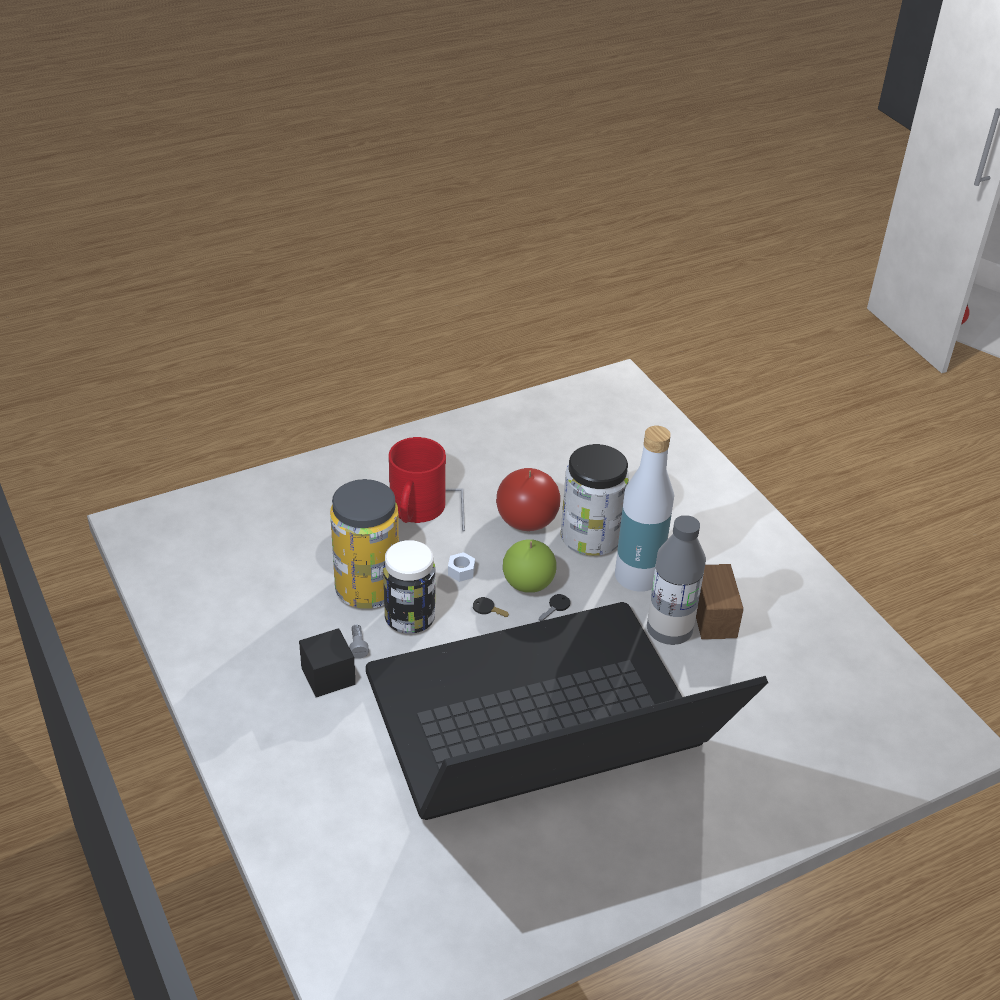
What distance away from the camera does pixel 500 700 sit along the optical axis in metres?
1.60

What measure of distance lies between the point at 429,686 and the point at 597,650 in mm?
207

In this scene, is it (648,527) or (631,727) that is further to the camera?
(648,527)

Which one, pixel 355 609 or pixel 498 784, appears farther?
pixel 355 609

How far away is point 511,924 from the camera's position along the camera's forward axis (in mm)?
1403

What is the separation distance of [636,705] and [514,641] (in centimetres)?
16.9

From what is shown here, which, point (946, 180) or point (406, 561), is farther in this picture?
point (946, 180)

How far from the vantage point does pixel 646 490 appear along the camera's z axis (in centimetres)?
166.2

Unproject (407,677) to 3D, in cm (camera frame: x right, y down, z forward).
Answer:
(-10.8, 20.6, 162.6)

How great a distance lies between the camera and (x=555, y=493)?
1805 millimetres

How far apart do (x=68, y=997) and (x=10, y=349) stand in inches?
64.47

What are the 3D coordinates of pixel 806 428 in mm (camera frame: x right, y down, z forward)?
(665, -155, 3035)

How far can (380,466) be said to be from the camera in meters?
1.93

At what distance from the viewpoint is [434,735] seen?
156.4 cm

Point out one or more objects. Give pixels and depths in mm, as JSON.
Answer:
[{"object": "jar", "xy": [409, 587], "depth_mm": 1634}]

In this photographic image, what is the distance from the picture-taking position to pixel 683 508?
1882 mm

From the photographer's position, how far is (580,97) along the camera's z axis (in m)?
4.20

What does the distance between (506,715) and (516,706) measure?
1.8cm
